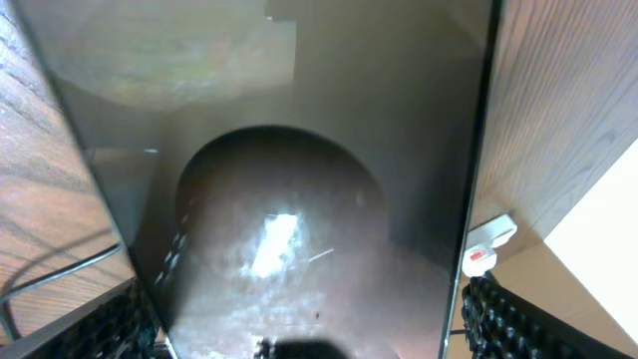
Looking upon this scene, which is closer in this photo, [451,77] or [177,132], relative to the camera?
[177,132]

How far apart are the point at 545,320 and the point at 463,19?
0.547 feet

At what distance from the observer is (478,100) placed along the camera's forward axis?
245 millimetres

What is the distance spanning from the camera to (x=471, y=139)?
286mm

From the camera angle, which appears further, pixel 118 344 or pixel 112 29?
pixel 112 29

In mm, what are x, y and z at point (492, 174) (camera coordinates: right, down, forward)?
(198, -7, 374)

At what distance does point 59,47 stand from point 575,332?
6.94 inches

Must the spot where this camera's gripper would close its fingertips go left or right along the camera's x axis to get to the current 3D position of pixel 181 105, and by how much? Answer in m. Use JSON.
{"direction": "left", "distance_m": 0.066}

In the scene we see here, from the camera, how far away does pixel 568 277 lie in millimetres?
820

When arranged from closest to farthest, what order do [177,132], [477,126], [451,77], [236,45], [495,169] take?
[236,45] < [177,132] < [451,77] < [477,126] < [495,169]

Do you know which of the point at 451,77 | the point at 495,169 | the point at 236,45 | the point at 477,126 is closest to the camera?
the point at 236,45

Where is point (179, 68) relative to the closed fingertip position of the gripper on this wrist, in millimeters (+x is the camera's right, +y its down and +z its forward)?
(-61, -82, 45)

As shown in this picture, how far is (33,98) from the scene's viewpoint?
0.128 meters

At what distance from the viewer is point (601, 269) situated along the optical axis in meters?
0.722

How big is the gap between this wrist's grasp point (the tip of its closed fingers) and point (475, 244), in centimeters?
48.6

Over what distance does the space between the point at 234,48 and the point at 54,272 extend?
20.1 cm

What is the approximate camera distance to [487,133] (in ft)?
0.959

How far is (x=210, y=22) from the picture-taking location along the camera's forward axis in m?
0.131

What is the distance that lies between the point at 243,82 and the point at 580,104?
1.106 ft

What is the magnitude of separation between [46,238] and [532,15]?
0.323m

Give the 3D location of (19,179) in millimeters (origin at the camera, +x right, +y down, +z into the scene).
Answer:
(-146, 0, 154)

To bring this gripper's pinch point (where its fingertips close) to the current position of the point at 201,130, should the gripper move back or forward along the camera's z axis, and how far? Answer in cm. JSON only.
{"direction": "forward", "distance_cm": 7.4}

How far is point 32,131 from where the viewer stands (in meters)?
0.139

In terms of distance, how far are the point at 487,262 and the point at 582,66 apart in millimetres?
322

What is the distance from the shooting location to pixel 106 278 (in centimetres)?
24.5

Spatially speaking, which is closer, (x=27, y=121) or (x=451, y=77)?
(x=27, y=121)

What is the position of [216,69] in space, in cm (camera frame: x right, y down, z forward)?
(-4.8, -5.0, 14.7)
